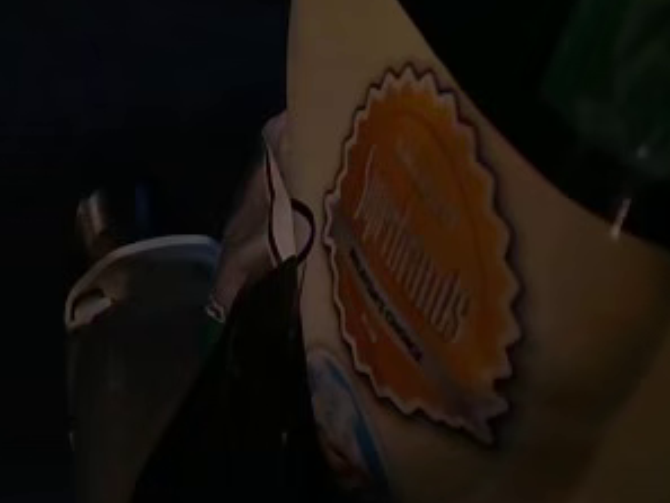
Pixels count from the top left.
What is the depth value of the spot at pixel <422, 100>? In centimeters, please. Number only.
6.4

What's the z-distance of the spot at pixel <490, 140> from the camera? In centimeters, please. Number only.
6.4

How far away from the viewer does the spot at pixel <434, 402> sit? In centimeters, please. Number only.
6.6

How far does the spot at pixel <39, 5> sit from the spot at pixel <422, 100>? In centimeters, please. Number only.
51.6

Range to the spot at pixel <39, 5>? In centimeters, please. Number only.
53.1

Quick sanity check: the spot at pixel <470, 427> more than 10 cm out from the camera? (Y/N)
N.

